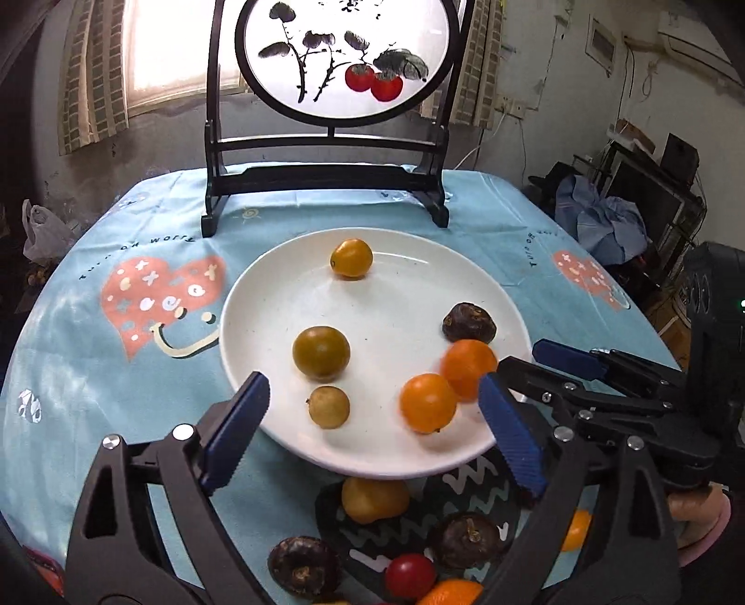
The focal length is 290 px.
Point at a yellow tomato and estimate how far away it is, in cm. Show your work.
Position in the image: (352, 258)
Edges: (330, 259), (373, 259)
Size in the image = 373 - 330 = 43 px
Real size ~ 4.2 cm
Distance = focal length * real size / size in the image = 290 * 4.2 / 43 = 28.3 cm
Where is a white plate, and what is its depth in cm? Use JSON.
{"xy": [261, 298], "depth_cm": 23.8}
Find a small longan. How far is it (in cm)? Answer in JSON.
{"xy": [328, 406], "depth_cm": 16.3}
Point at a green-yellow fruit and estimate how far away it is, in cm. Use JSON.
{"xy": [321, 352], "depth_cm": 18.3}
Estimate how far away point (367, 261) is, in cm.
28.0
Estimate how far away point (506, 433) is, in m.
0.08
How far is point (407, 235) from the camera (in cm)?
31.7
